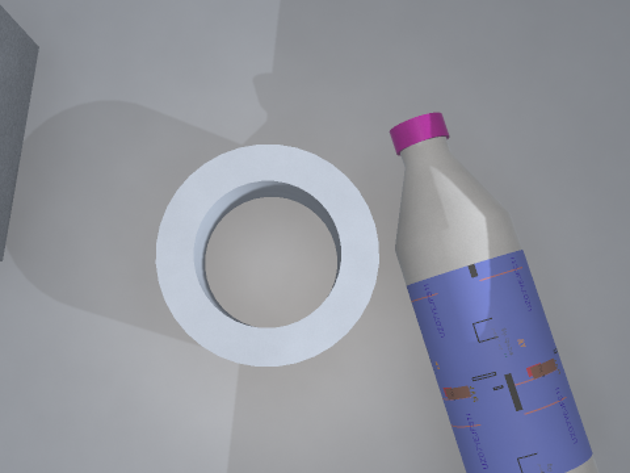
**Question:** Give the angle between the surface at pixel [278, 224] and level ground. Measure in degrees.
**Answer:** 0

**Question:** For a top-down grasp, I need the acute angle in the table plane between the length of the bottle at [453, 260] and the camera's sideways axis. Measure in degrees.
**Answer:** 73

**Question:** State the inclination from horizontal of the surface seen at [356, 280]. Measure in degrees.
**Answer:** 0

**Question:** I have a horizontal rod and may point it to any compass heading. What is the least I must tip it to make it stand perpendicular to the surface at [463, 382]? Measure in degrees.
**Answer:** 44

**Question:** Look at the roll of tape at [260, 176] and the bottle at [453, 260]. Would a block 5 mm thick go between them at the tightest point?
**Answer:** yes

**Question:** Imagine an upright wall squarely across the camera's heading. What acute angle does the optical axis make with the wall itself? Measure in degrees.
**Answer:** 7

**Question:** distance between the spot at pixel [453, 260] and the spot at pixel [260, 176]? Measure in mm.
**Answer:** 107

